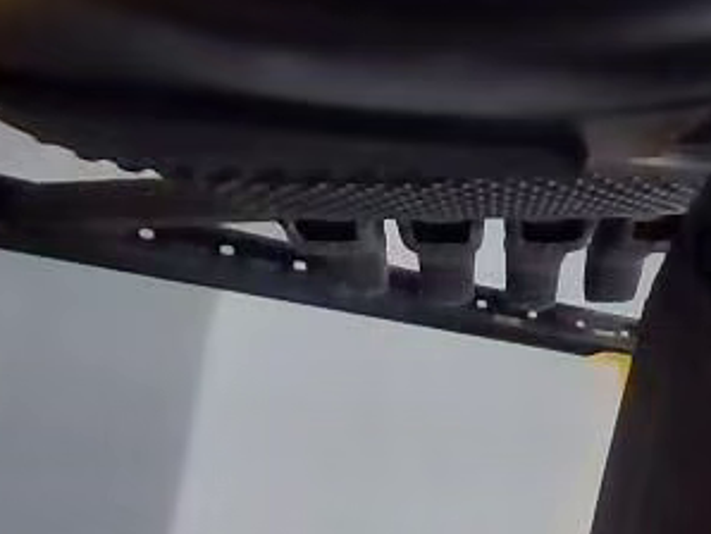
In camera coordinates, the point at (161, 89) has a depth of 5.8 cm.
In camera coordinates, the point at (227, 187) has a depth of 8.0 cm.
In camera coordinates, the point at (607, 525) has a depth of 6.4 cm.
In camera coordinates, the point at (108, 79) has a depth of 5.8 cm.
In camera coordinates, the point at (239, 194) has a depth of 8.2 cm.
